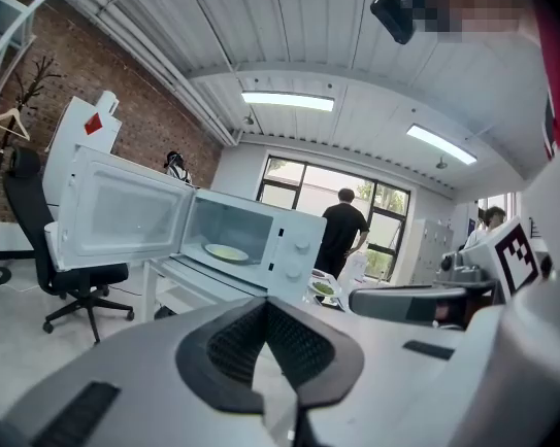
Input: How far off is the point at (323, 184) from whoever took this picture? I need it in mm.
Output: The depth is 3207 mm.
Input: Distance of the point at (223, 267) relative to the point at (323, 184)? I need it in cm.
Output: ~312.2 cm
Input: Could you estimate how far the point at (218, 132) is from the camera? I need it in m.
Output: Approximately 2.576 m.
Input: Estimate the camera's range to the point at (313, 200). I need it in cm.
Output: Looks like 322.6 cm.
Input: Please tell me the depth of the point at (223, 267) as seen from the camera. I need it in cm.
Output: 44.1 cm or so.
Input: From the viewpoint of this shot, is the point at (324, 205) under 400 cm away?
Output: yes
